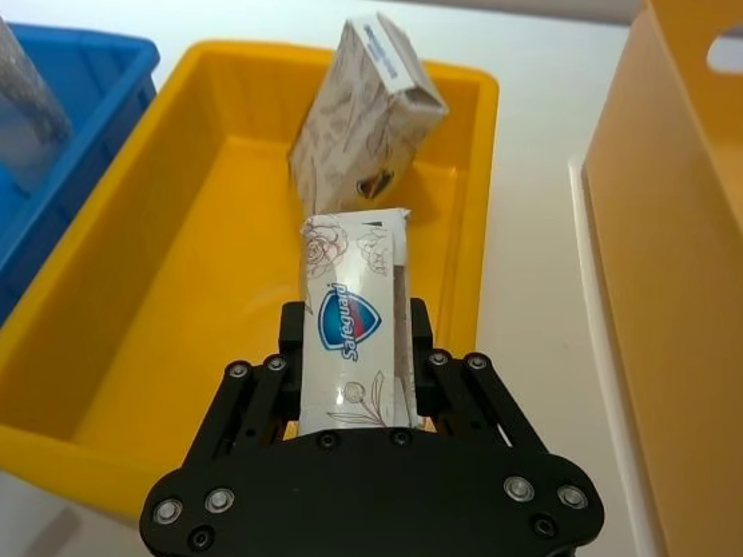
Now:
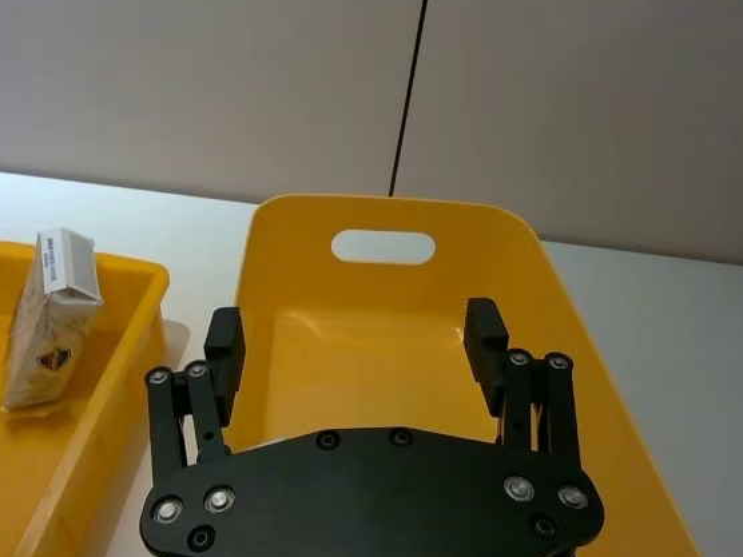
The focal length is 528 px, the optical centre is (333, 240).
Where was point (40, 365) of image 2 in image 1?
[358, 191]
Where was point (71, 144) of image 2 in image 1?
out of view
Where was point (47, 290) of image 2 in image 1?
[392, 89]
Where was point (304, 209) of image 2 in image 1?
out of view
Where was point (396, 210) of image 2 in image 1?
out of view
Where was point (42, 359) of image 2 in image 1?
[362, 184]
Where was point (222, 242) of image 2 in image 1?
[493, 61]
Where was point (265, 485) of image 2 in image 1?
on the gripper
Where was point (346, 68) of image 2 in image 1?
out of view
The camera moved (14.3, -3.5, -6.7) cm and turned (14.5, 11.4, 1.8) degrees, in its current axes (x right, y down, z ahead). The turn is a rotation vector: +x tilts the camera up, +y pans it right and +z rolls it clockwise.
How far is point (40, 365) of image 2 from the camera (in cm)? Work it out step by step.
Match in image 1: (358, 191)
Lens distortion: small
Without the rotation = (358, 191) rotated by (-14.5, -11.4, -1.8) degrees = (252, 327)
Parallax in x = 252 - 40 = 212 px
Pixels from centre = 252 - 333 = -81 px
Depth = (focal length × move right - pixels from centre × move ahead) / parallax = (528 × 14.3 - (-81) × (-6.7)) / 212 = (7550.4 - 542.7) / 212 = 7007.7 / 212 = 33.1 cm
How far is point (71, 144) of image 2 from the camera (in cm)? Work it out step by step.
Match in image 1: out of view, so can't triangulate
Depth ≈ 53.6 cm
